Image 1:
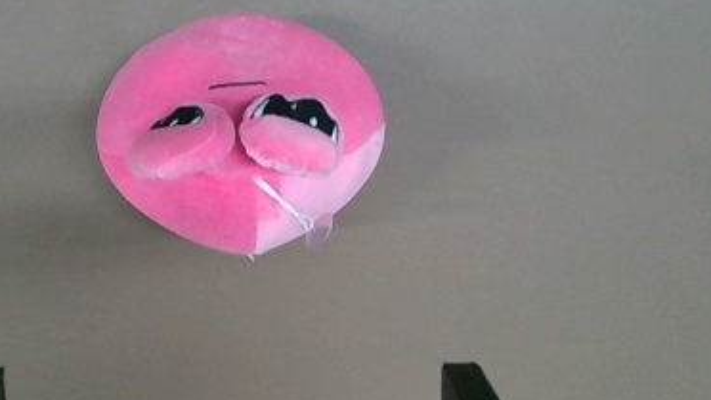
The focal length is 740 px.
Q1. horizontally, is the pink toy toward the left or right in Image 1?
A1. left

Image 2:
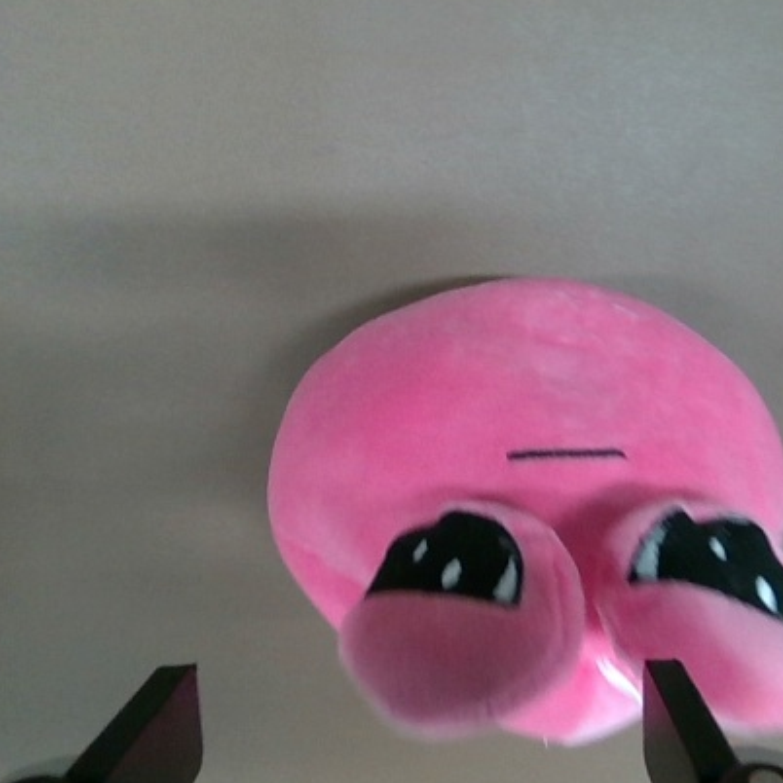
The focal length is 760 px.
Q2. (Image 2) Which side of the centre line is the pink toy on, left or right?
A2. right

